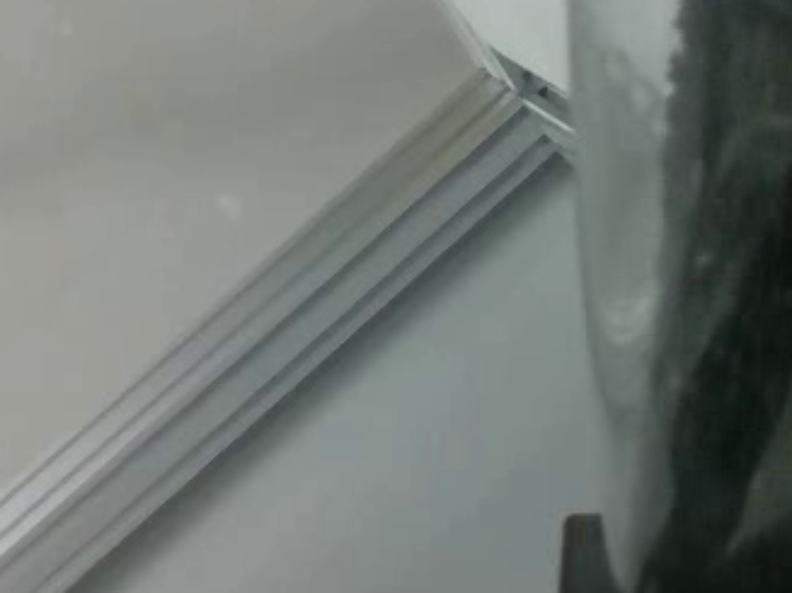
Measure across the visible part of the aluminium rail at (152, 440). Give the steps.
Physical size ~ 7.1 cm
Endpoints: (117, 400), (188, 480)
Size in the image = sqrt((188 - 117)**2 + (480 - 400)**2) = 107 px
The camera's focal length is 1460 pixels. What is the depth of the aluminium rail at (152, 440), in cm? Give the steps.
Depth = focal length * physical size / size in the image = 1460 * 7.1 / 107 = 96.9 cm
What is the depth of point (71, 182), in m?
1.260
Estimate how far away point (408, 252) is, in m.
1.019
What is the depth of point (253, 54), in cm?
128.6
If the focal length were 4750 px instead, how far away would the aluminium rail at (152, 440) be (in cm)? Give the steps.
Depth = focal length * physical size / size in the image = 4750 * 7.1 / 107 = 315.2 cm
